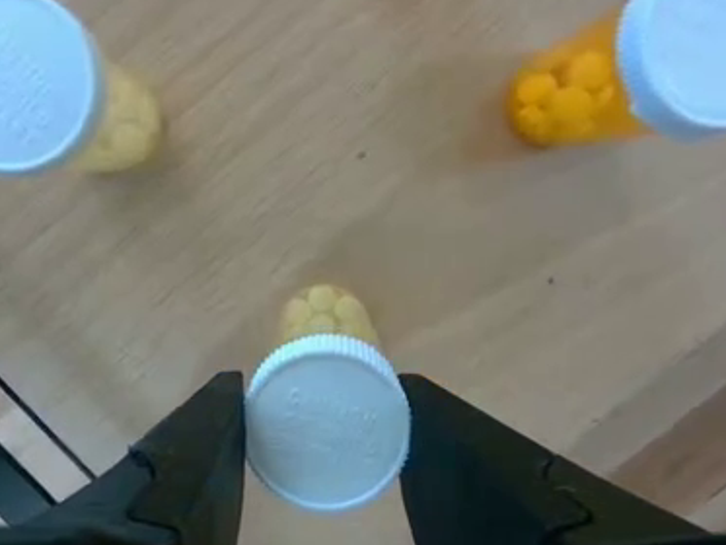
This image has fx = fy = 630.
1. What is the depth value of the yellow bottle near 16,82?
roughly 3.3 inches
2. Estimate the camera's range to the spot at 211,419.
roughly 3.2 inches
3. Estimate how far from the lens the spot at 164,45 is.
roughly 5.6 inches
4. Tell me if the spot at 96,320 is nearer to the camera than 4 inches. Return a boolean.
false
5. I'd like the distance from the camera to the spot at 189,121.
roughly 5.7 inches
